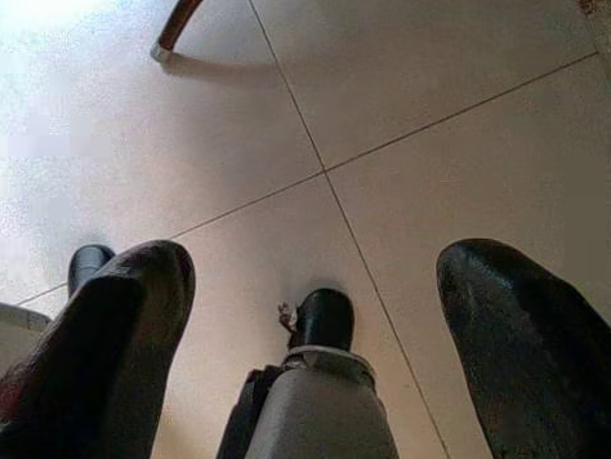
In terms of distance to the camera, between the surface at (557,386) and the surface at (565,81) the larger belongs to the surface at (565,81).
Measured from the camera, the tiled floor at (405,76) is 623 mm away.
When the surface at (142,61) and the surface at (335,364) are compared by distance to the camera, the closer is the surface at (335,364).
The surface at (397,195) is at a depth of 627 mm.
As the crow flies, the tiled floor at (405,76) to the surface at (165,234) is 349 mm.
From the lens, the surface at (476,138) is about 622 mm away.
The surface at (335,364) and the surface at (565,81) sit about 483 mm from each other.
Looking through the camera, the surface at (165,234) is about 643 mm away.
